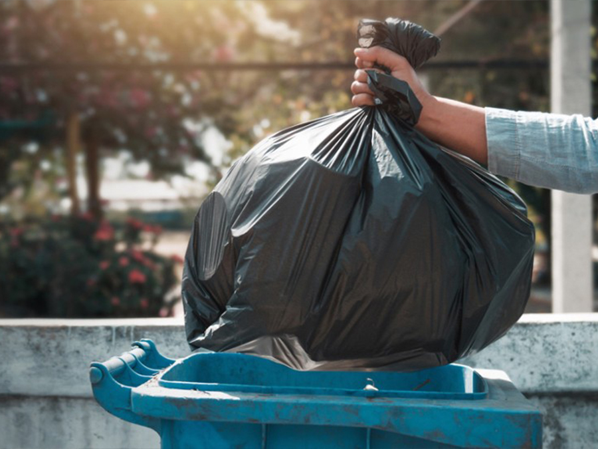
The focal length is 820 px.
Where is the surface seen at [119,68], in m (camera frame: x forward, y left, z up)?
(6.09, 1.34, 1.17)

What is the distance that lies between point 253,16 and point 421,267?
7306 millimetres

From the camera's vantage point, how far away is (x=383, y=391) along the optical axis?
5.57 feet

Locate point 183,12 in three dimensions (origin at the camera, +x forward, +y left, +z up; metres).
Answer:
(8.00, 1.13, 2.07)

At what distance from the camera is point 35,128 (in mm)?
9099

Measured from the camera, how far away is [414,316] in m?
1.82

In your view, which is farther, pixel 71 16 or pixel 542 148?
pixel 71 16

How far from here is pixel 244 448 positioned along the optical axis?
5.67ft

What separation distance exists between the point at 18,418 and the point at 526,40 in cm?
795

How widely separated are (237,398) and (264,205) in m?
0.43

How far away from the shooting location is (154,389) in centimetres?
177

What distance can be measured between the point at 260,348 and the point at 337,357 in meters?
0.18

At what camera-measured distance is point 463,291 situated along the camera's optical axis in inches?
74.0

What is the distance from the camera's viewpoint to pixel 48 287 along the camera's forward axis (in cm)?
676

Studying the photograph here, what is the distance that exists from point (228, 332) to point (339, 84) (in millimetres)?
8210

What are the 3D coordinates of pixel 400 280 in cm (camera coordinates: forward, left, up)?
(178, -22, -12)

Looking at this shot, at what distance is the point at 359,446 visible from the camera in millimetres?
1700

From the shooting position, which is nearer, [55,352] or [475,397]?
[475,397]

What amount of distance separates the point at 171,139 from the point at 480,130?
680 cm

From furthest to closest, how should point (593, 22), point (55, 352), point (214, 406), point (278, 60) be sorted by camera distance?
point (278, 60), point (593, 22), point (55, 352), point (214, 406)

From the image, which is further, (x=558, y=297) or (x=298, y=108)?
(x=298, y=108)

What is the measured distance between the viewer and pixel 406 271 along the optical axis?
1784mm

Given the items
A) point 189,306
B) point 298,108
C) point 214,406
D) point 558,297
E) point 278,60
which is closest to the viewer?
point 214,406
